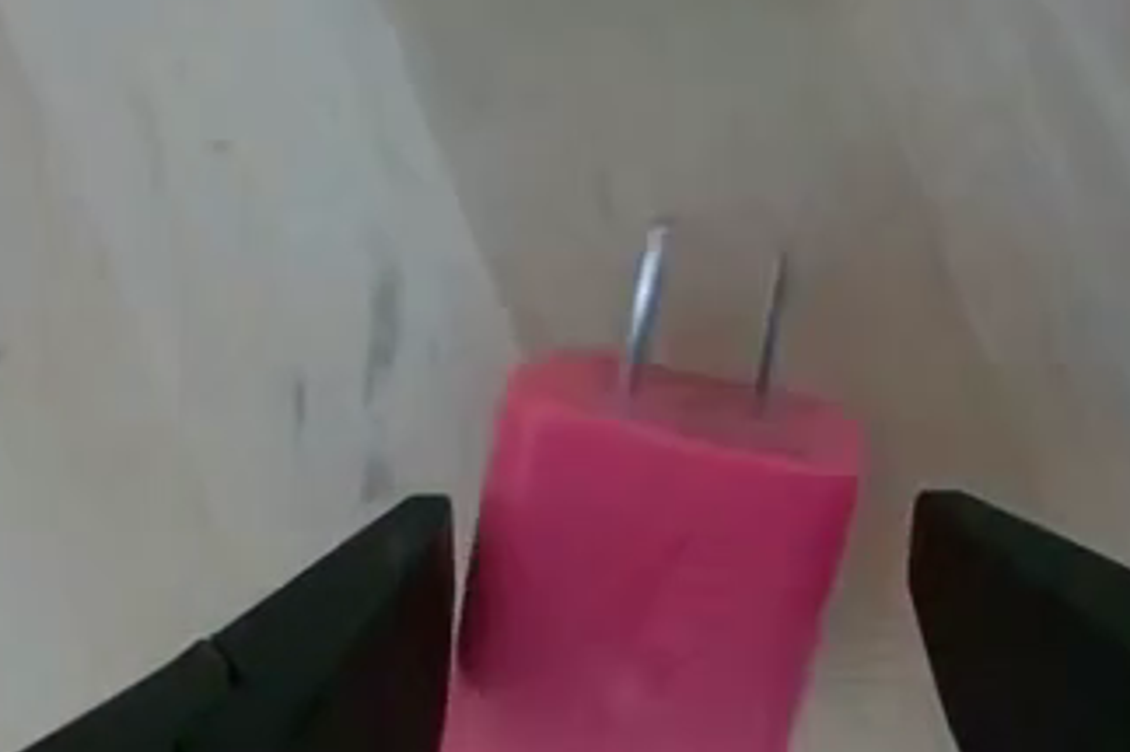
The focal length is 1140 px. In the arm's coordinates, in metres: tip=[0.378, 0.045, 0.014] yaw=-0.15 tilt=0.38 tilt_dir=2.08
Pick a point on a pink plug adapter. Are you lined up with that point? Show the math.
Pink plug adapter: at (659, 610)
Where the gripper would land: (677, 531)
Gap right in the picture ≈ 0.002 m
Gap up in the picture ≈ -0.002 m
Picture right, in the arm's axes = (cos(yaw), sin(yaw)) = (cos(-0.15), sin(-0.15)) = (0.989, -0.149)
Picture up, in the arm's axes = (-sin(yaw), cos(yaw)) = (0.149, 0.989)
Move = gap right × picture right + gap up × picture up = 0.002 × (0.989, -0.149) + (-0.002) × (0.149, 0.989) = (0.002, -0.002) m
New position = tip + move = (0.378, 0.045) + (0.002, -0.002) = (0.380, 0.043) m
Length of the move = √(0.002² + (-0.002)²) = 0.003 m
Lined up (within 0.02 m)? 0.003 < 0.02, so yes
